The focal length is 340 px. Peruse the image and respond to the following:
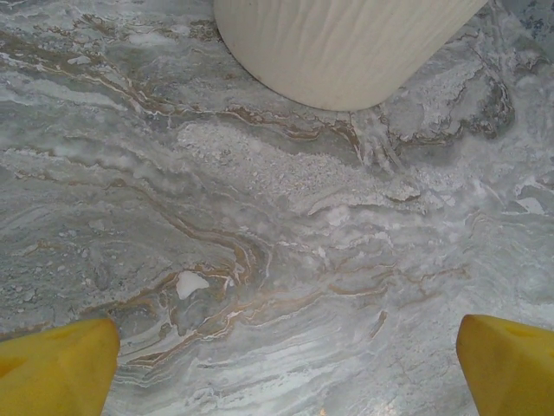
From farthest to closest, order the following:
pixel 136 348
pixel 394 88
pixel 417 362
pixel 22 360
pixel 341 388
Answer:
pixel 394 88 > pixel 417 362 > pixel 341 388 > pixel 136 348 > pixel 22 360

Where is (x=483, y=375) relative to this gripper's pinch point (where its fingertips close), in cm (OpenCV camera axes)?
(4.9, 0.6, -1.0)

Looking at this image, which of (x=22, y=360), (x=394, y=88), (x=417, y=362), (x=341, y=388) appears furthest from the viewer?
(x=394, y=88)

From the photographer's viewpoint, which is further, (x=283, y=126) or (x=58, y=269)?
(x=283, y=126)

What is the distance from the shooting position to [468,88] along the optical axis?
405 mm

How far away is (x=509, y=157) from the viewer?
38.2 cm

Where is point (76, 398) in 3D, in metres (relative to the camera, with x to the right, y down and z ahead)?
(-0.047, 0.043, 0.076)

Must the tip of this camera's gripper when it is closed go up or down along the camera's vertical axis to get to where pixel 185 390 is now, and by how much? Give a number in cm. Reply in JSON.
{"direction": "down", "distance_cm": 8.0}

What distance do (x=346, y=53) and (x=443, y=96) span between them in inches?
7.46

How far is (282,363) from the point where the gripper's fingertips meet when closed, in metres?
0.160

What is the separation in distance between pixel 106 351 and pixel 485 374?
0.315ft

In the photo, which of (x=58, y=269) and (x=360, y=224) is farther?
(x=360, y=224)

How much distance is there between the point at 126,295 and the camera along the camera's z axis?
0.732 ft

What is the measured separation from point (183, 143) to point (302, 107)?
0.118m

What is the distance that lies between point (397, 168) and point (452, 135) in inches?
3.65

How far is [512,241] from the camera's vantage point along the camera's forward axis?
1.107ft

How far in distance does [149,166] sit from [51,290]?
10.6cm

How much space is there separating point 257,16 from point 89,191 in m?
0.181

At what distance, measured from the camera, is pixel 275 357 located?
9.29 inches

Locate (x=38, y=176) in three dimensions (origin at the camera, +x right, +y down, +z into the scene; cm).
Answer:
(-16.9, -2.2, 23.4)

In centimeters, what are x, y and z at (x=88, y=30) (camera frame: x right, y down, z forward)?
(-16.4, -15.1, 28.6)

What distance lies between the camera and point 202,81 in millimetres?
300

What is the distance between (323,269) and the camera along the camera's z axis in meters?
0.270

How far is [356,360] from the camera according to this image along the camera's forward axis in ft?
0.824

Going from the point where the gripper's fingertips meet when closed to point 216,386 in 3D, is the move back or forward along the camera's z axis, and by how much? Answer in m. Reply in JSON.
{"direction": "forward", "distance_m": 0.127}

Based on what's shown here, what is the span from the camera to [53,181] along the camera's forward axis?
0.235m

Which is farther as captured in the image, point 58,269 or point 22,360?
point 58,269
